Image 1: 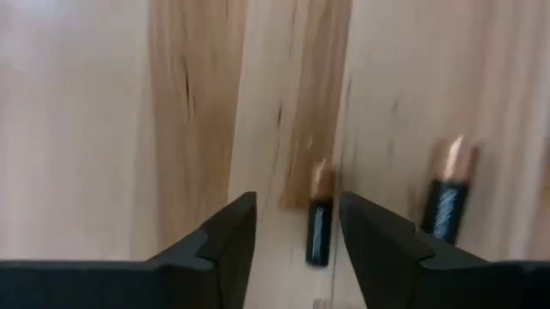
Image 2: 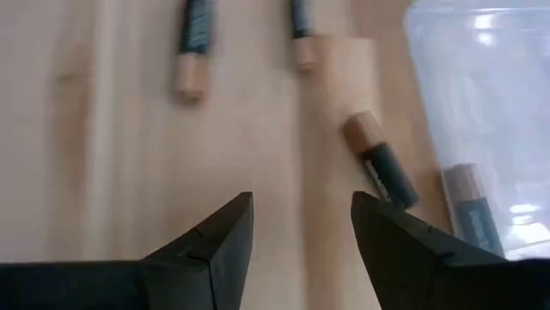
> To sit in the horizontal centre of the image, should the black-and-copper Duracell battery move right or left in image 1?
left
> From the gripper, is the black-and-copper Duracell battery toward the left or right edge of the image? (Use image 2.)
right
